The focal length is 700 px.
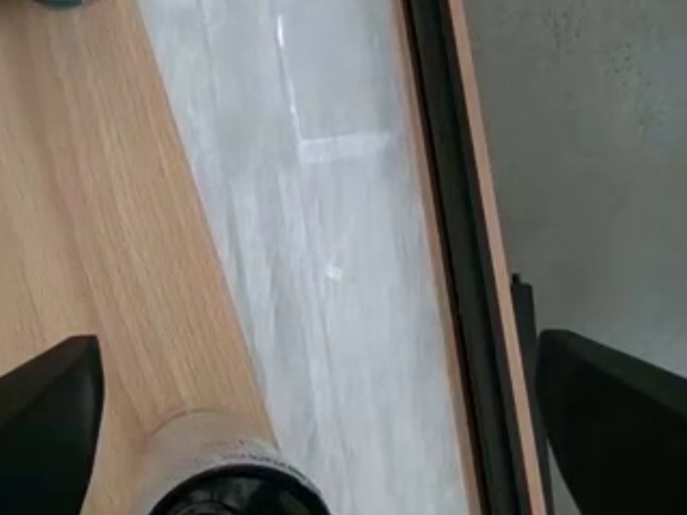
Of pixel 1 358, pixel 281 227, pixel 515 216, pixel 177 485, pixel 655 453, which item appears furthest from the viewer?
pixel 515 216

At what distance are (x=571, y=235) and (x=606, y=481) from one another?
52.85 inches

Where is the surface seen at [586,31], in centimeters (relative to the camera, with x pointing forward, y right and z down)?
(143.0, 46.4, -43.9)

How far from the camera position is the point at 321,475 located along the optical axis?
37.0 centimetres

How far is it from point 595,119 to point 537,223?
23.9 centimetres

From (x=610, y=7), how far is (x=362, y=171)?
1.25m

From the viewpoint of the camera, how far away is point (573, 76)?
141.3 cm

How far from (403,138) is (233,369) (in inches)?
6.63

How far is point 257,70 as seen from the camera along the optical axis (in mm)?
389

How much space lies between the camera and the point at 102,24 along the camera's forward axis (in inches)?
12.85

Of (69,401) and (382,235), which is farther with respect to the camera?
(382,235)

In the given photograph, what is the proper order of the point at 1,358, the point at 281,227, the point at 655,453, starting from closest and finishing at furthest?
the point at 655,453 → the point at 1,358 → the point at 281,227

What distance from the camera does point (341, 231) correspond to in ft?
1.28

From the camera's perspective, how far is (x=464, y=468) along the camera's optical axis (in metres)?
0.39

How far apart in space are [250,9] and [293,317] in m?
0.17

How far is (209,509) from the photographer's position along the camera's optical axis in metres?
0.16

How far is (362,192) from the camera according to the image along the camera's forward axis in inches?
15.57

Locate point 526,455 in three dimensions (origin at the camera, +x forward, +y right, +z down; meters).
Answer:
(0.383, 0.094, 0.104)

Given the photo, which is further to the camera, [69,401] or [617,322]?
[617,322]

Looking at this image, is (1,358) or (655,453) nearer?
(655,453)

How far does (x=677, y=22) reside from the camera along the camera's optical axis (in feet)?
4.87

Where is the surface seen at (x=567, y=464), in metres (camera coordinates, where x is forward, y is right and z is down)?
(0.101, 0.030, 0.029)

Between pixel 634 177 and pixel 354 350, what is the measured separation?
3.903 ft
